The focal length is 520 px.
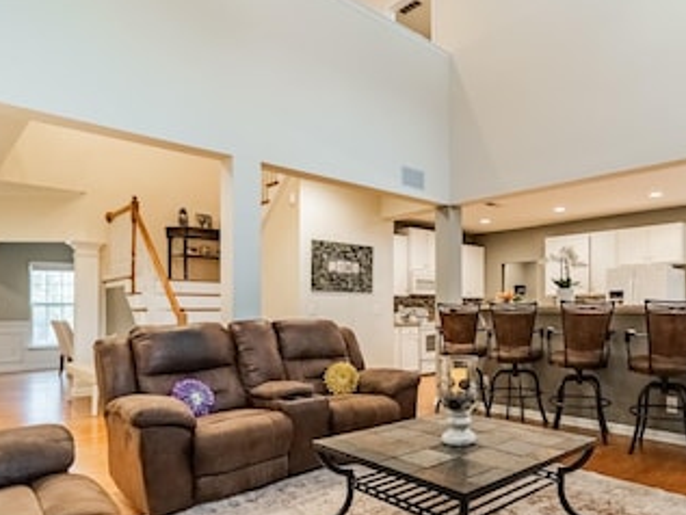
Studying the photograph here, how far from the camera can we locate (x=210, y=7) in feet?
14.7

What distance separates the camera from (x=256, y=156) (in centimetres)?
458

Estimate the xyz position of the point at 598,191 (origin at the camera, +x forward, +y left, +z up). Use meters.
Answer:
(5.90, -3.11, 0.80)

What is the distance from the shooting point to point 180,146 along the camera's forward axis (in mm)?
4290

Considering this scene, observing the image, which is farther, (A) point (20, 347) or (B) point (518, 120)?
(A) point (20, 347)

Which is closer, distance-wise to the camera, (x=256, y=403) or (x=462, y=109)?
(x=256, y=403)

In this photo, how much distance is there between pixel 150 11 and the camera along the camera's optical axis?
420 cm

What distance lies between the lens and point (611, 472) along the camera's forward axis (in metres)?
2.94

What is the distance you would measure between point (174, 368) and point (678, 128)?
4.05m

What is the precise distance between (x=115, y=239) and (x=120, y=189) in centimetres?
76

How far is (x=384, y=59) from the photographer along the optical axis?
5.42 metres

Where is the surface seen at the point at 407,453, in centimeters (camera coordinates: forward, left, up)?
(212, -29, -83)

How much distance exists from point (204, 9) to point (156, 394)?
2920mm

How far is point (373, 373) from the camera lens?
3.96 metres

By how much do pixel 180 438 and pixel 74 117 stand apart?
7.26ft

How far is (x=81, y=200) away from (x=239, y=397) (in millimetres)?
5235

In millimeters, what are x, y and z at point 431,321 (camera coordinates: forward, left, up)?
(7844, -1427, -1000)

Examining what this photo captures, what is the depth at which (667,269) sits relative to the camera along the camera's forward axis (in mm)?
6397

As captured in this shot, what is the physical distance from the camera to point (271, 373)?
377cm

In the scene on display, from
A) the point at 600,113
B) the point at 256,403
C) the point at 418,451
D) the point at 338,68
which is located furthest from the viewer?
the point at 338,68

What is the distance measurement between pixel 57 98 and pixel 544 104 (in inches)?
150

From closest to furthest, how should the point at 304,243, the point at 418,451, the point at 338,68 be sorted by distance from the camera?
the point at 418,451
the point at 338,68
the point at 304,243

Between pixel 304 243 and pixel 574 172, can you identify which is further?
pixel 304 243
